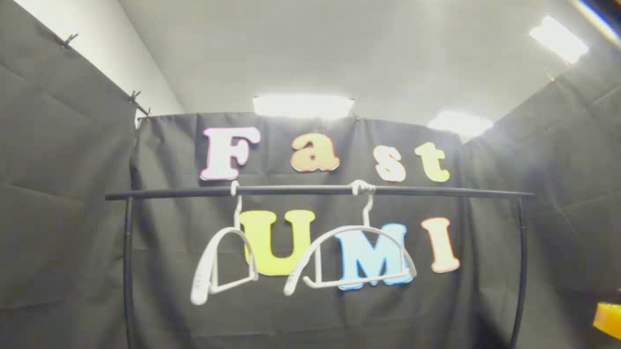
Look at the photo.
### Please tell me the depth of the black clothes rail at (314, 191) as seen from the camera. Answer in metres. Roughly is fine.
0.54 metres

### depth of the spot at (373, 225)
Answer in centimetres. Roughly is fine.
114 centimetres

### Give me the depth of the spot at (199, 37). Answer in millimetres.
2293 millimetres

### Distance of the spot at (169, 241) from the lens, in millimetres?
1051 millimetres

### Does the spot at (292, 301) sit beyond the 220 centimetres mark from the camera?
no

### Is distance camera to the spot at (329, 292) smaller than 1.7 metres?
yes

